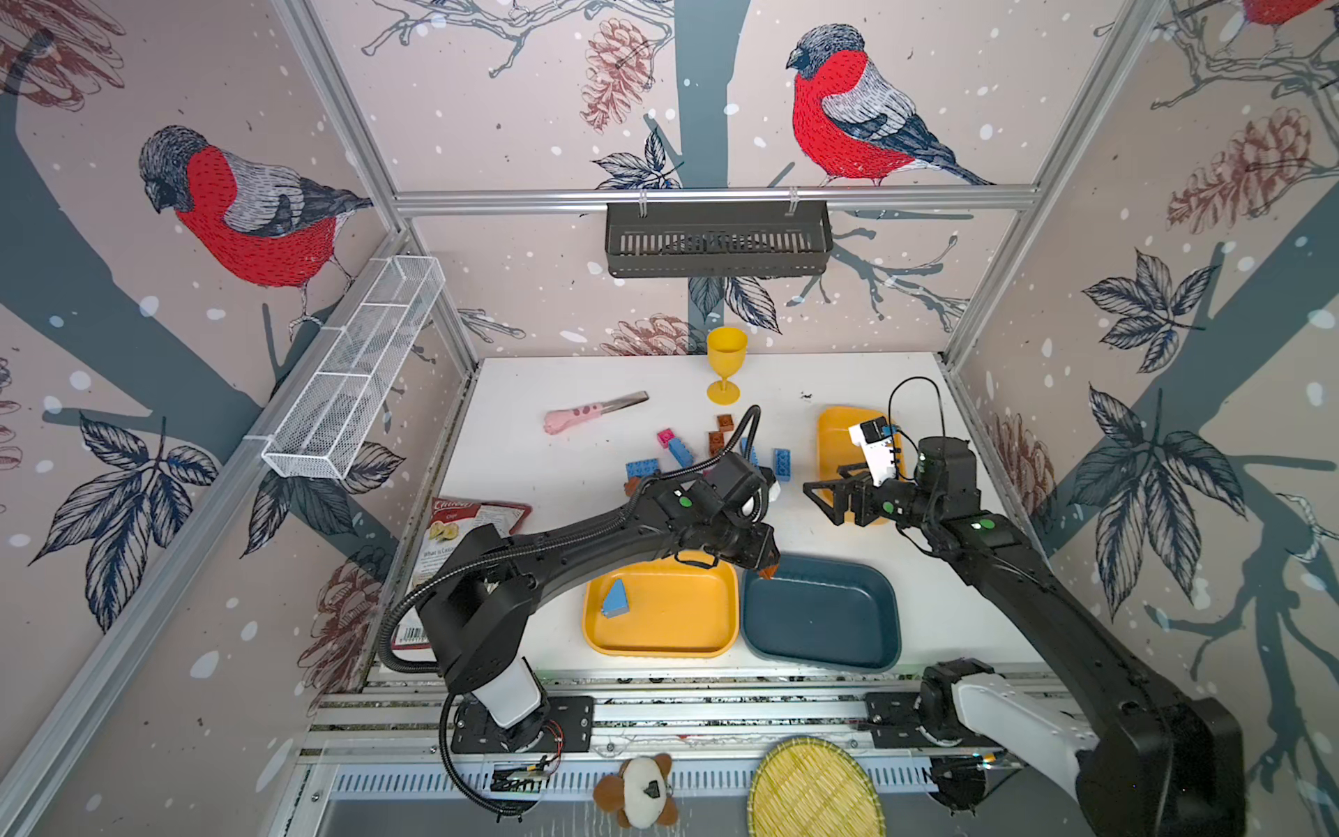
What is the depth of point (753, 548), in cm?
70.4
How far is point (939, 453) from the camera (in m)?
0.627
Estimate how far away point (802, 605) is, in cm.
85.1
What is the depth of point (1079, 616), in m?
0.482
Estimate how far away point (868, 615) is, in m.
0.844
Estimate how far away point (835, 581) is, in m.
0.878
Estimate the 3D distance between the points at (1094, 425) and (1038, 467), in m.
0.179
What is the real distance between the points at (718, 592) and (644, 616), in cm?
13.2
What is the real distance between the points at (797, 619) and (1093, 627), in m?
0.445
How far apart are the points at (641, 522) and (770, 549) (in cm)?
29.3
